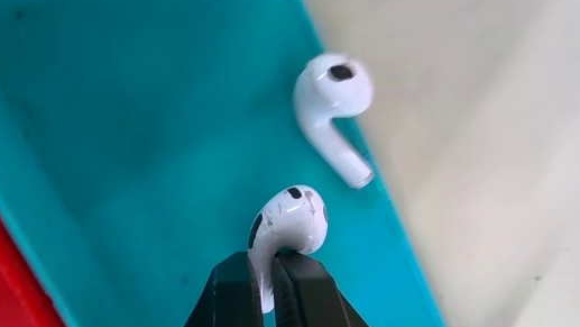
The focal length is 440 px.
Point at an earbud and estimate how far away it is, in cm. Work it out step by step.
Location: (333, 87)
Opposite edges: (333, 54), (333, 166)
Apparent size = 166 - 54 = 112 px
Physical size ~ 3.1 cm
Depth = focal length * physical size / apparent size = 440 * 3.1 / 112 = 12.2 cm
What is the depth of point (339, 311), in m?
0.07
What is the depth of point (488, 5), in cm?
15.0
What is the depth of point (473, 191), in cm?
15.6
